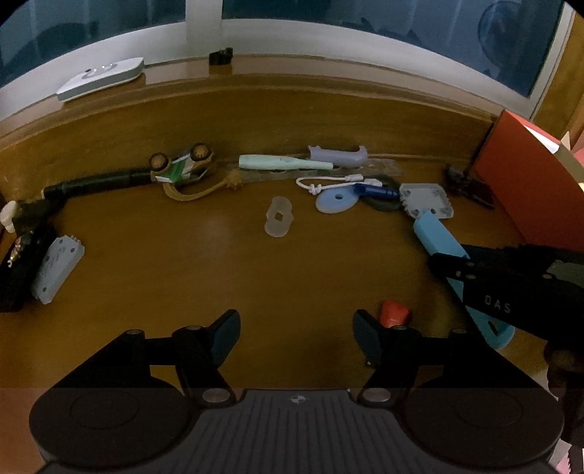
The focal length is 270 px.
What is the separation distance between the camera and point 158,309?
0.563 feet

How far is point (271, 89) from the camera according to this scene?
21.7cm

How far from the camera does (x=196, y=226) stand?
0.712ft

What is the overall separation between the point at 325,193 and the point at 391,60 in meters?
0.246

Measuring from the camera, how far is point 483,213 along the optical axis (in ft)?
0.954

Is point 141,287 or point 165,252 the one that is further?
point 165,252

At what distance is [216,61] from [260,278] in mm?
224

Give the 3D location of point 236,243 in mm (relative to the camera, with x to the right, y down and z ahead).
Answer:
(-49, -6, 213)

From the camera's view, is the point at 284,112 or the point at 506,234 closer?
the point at 284,112

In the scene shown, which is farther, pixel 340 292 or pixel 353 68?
pixel 353 68

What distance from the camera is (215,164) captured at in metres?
0.241

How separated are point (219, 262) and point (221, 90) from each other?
0.152m

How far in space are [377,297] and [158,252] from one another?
0.577 feet

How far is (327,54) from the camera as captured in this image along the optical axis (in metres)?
0.284

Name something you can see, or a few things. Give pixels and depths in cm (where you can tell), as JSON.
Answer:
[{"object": "lavender curved plastic handle", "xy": [336, 156], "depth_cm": 27.5}, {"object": "dark-blue cylindrical plug", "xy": [374, 190], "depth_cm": 25.6}, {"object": "mint-green pen-like stick", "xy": [270, 162], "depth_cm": 26.2}, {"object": "pale grey ribbed block", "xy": [57, 268]}]

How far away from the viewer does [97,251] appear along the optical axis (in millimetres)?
188

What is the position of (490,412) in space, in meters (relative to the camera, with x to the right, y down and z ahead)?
(0.045, 0.038, 0.043)

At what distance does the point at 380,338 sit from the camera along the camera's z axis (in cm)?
10.4
